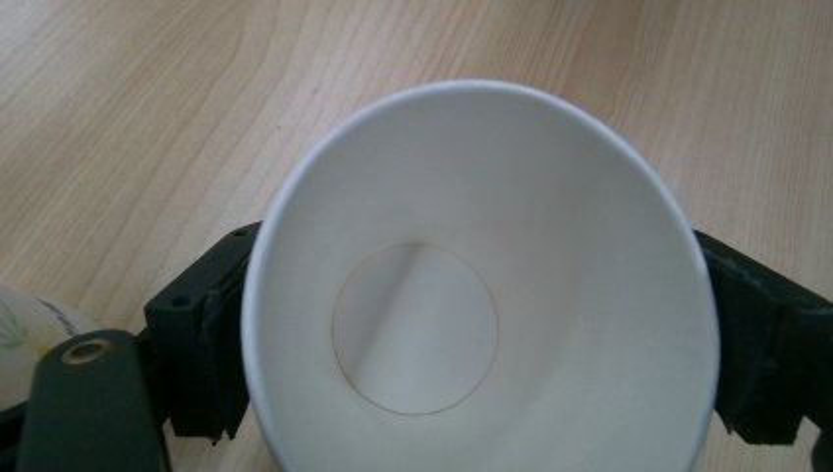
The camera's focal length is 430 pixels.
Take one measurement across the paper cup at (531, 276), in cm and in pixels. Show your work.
Actual span ~ 7.4 cm
Edges: (248, 276), (708, 276)
Span in the image = 708 - 248 = 460 px
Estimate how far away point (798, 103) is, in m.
0.19
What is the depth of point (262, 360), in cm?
6.1
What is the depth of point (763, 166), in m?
0.17
